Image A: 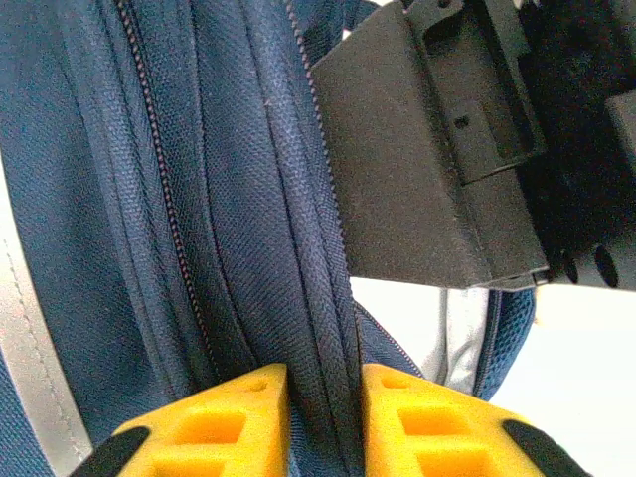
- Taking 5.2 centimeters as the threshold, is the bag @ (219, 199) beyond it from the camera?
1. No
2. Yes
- 2
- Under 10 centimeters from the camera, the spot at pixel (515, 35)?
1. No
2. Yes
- 2
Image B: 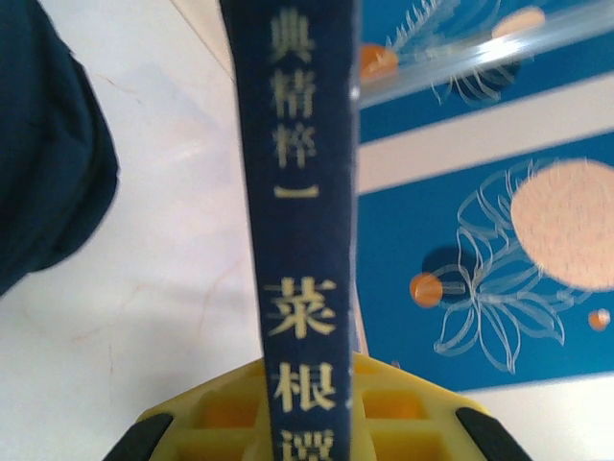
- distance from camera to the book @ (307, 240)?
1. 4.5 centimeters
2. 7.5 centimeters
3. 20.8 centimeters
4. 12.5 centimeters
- 1
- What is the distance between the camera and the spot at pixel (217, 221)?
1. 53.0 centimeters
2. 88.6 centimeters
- 1
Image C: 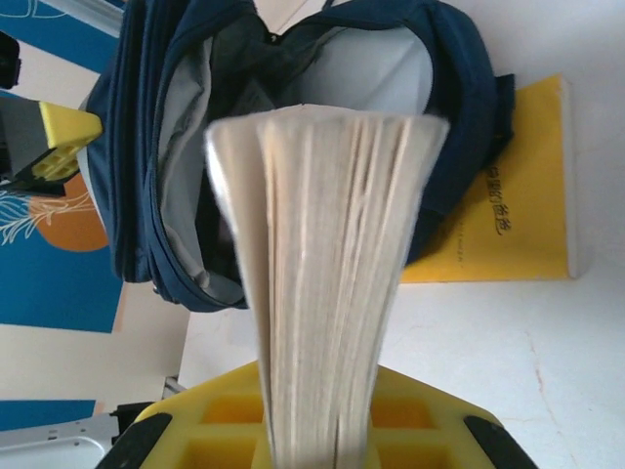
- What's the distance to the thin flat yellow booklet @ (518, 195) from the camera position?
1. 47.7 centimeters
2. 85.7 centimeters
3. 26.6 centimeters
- 3
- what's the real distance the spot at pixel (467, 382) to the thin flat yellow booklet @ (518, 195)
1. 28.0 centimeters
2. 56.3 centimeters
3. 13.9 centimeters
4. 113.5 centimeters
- 3
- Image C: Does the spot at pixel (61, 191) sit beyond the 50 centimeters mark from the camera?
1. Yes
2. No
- 2
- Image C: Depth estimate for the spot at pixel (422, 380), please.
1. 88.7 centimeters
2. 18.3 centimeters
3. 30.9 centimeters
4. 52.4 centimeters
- 3
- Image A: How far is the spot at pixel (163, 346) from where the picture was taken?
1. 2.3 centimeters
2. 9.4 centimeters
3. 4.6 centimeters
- 2
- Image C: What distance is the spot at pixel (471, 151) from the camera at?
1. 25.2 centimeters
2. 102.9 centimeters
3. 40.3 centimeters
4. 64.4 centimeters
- 1
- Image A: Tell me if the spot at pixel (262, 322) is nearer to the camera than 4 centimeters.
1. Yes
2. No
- 2
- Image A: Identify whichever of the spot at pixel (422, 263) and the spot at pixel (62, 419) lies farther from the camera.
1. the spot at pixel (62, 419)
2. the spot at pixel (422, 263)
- 1
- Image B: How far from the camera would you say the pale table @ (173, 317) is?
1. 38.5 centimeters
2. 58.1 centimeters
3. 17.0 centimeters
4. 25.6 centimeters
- 1
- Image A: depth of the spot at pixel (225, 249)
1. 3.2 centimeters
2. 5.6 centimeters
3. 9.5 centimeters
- 3
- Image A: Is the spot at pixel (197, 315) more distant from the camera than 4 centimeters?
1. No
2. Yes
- 2
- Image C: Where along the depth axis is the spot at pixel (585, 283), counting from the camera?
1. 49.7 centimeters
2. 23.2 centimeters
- 2
